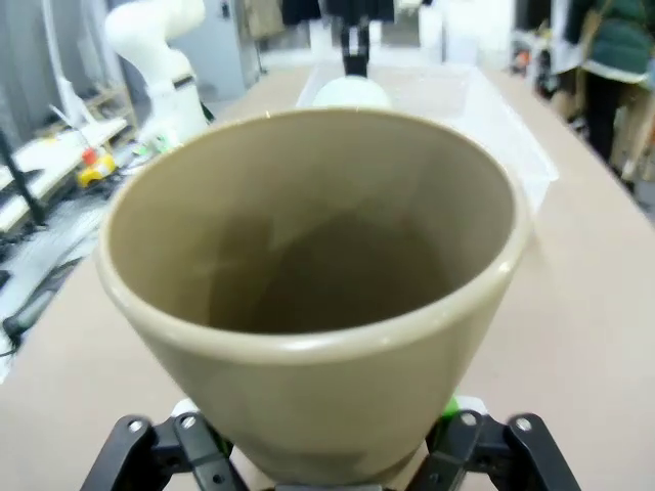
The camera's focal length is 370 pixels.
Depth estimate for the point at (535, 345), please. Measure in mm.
212 millimeters

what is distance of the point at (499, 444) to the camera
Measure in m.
0.085 meters

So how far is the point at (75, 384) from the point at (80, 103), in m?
1.017 meters

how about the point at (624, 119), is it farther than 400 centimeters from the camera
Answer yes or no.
No

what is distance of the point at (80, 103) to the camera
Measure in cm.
86.6 centimeters

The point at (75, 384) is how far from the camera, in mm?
219 millimeters

